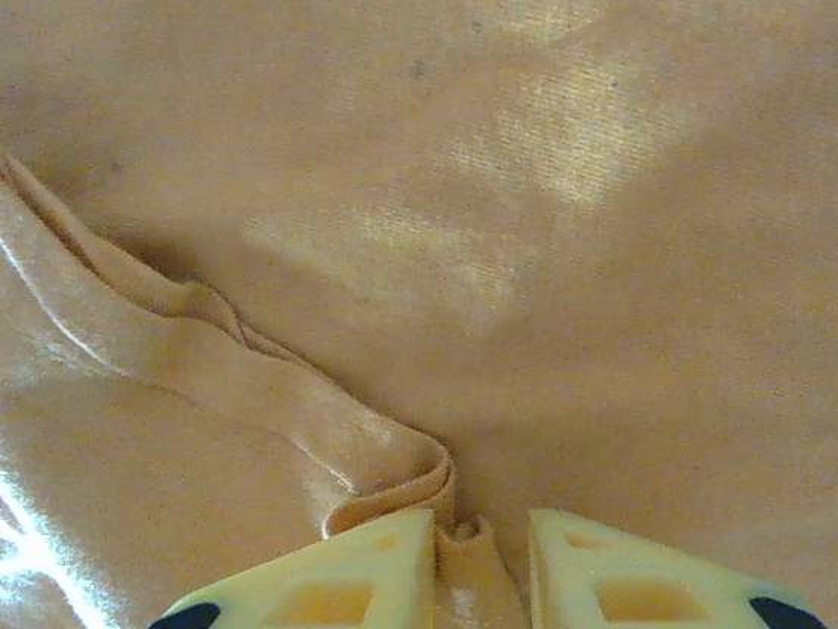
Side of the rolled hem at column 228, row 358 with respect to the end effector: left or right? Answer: Left.
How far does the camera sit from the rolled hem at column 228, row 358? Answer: 9.5 centimetres.
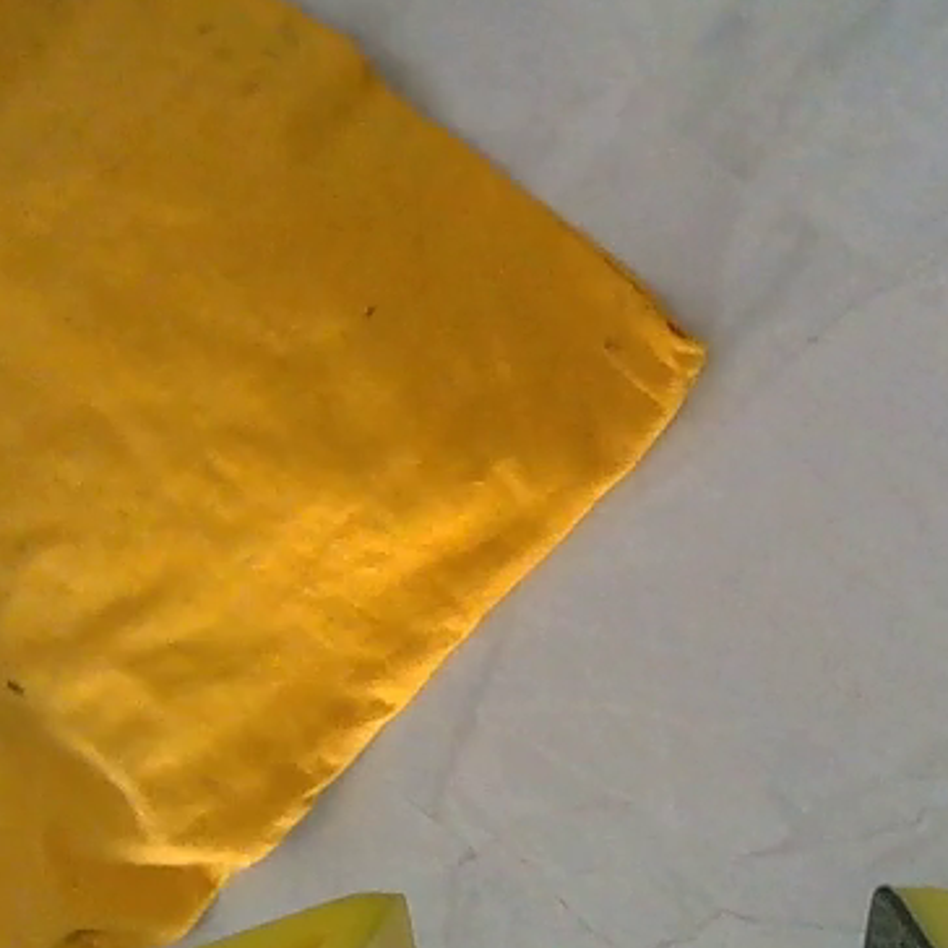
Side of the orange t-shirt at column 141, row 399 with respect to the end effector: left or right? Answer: Left.
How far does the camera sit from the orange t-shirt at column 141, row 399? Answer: 30.3 centimetres.
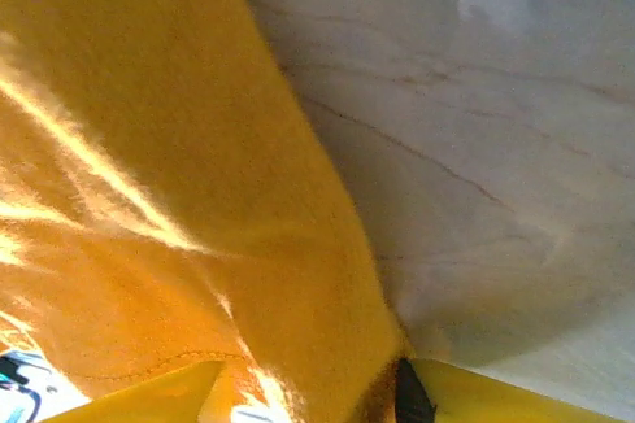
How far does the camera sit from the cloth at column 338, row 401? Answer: 8.5 centimetres.
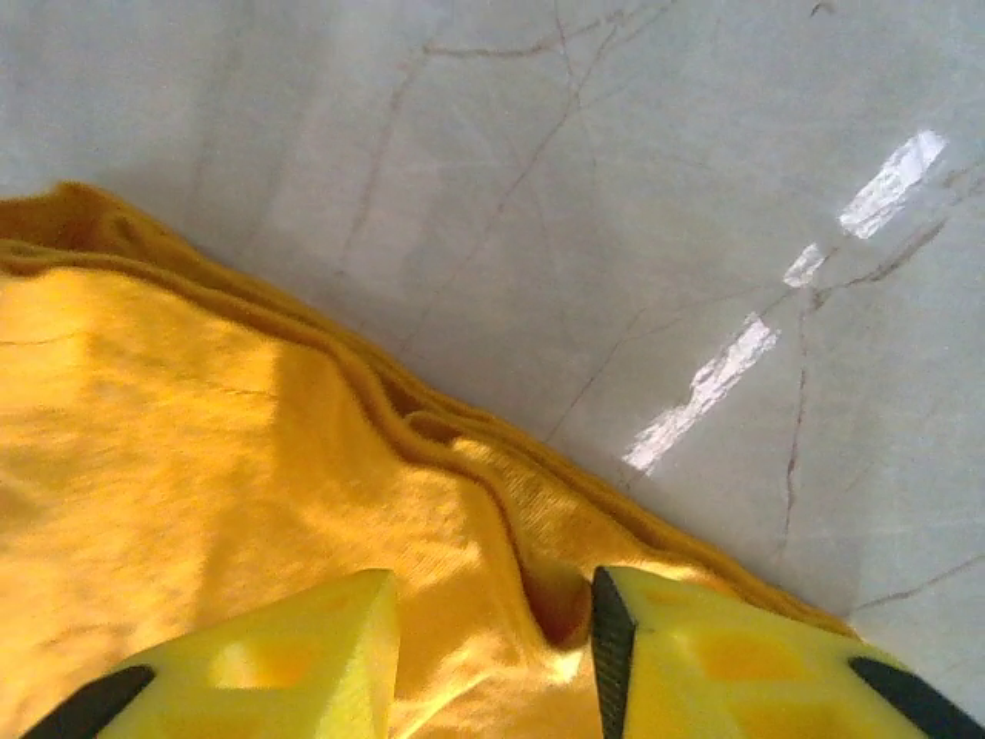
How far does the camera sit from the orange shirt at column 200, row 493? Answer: 11.6 centimetres.
